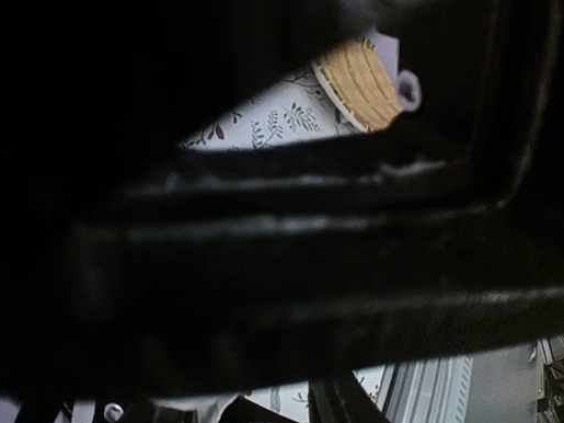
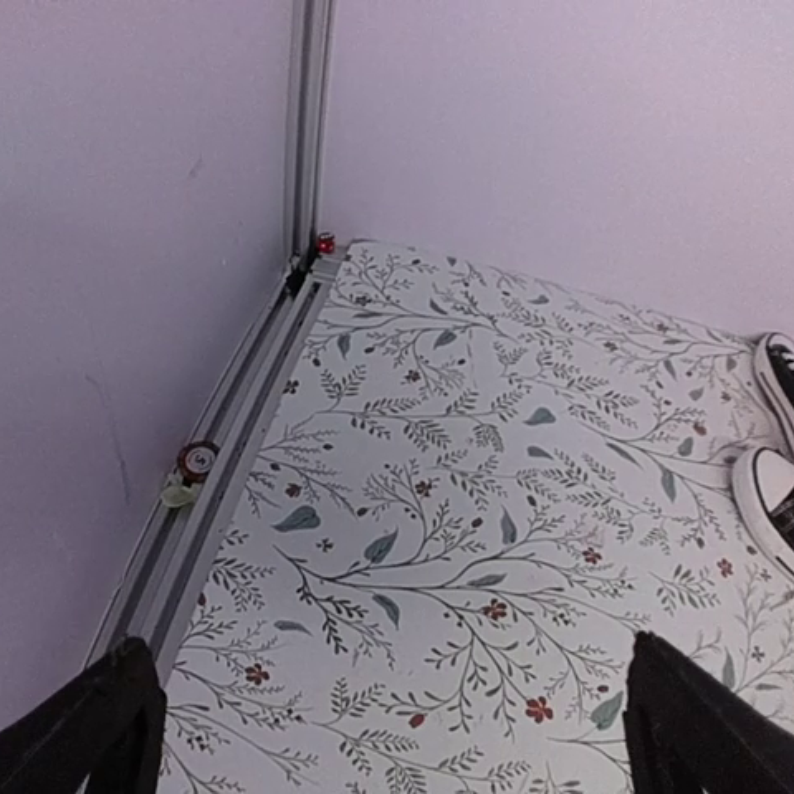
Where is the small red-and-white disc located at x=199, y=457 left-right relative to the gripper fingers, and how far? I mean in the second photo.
left: 0.156m
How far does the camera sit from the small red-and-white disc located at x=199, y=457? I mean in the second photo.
0.436m
